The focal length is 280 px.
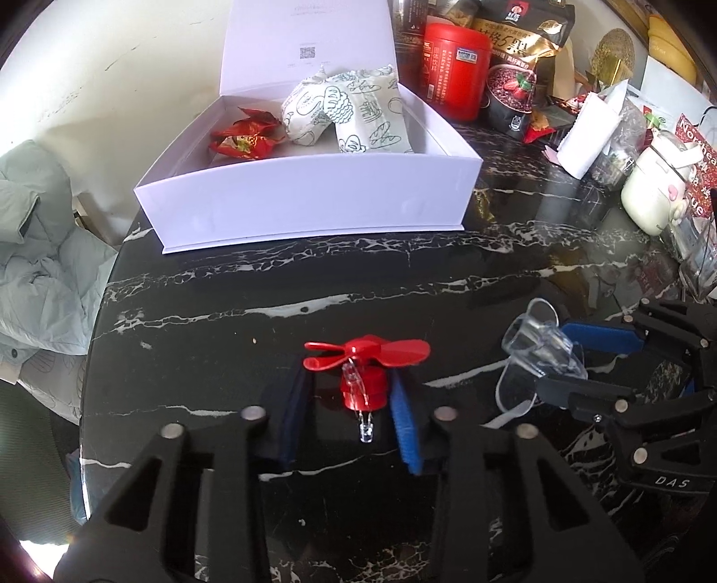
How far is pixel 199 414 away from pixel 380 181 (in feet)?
0.526

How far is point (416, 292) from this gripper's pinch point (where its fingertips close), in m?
0.057

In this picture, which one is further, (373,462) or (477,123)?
(477,123)

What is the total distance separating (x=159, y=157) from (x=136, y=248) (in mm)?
79

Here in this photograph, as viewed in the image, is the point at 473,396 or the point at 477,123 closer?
the point at 473,396

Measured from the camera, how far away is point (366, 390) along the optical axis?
0.337 ft

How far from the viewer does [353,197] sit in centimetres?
15.9

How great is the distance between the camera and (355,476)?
9.9 centimetres

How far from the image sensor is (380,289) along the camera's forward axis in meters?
0.157

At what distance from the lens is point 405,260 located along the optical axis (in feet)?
0.561

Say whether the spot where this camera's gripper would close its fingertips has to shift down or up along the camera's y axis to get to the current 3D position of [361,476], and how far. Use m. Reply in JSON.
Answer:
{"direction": "down", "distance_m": 0.048}

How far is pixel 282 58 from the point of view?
24.7 cm

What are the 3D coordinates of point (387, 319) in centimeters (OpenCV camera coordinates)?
(2.0, 1.7, 14.6)

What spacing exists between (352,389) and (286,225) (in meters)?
0.113

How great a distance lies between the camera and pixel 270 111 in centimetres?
28.5

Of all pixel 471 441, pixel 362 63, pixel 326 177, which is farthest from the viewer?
pixel 362 63

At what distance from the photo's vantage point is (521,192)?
0.755ft

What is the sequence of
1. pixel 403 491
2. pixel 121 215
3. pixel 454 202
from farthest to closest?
pixel 121 215 → pixel 454 202 → pixel 403 491

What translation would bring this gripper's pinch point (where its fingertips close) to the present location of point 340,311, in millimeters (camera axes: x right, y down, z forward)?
(-5, -22, 18)

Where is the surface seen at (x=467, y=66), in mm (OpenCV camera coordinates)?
(161, -301, 259)

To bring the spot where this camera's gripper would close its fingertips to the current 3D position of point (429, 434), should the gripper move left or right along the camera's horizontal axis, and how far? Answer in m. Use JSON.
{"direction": "right", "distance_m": 0.024}

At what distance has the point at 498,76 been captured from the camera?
0.289m

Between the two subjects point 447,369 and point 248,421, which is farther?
point 447,369

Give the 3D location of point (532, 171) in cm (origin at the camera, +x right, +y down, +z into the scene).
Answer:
(22.8, -14.5, 26.6)

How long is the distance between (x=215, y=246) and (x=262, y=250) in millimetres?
37

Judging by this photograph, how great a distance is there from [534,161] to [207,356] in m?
0.419

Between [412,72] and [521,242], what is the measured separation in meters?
0.314
